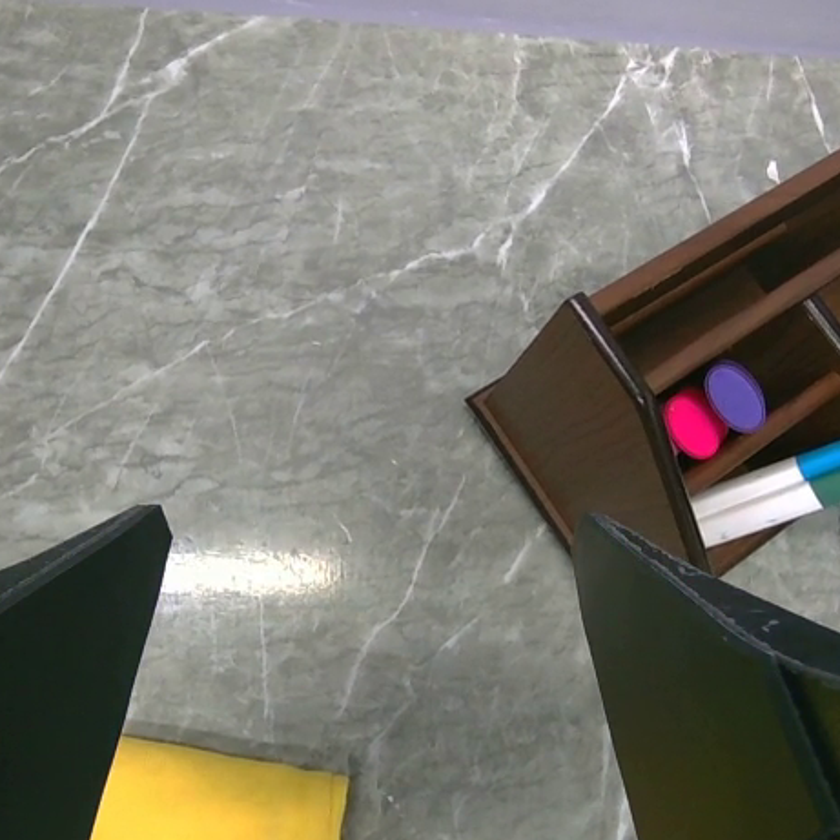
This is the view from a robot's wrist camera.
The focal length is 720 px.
[request] Depth reading at the purple marker? Roughly is fine. Tell me briefly.
[reply] 25 centimeters, roughly.
[request] So how long's the purple marker? Roughly is fine. Tell me briefly.
[reply] Probably 3 centimeters.
